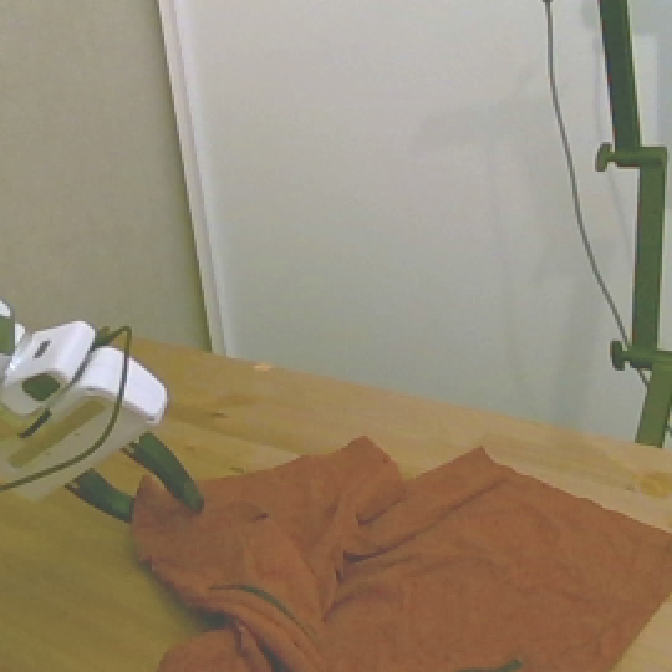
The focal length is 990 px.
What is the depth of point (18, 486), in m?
0.91
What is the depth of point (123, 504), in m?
0.91
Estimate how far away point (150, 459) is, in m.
0.85
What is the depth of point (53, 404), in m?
0.82
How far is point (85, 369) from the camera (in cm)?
80.8
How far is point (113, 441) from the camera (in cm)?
84.1
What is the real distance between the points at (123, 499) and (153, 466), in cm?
7.9
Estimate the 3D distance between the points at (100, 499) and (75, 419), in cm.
10.5
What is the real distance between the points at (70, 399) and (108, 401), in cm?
3.1
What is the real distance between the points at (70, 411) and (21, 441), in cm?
6.9
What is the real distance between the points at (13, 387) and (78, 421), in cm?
6.8
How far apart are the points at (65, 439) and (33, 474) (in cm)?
6.5
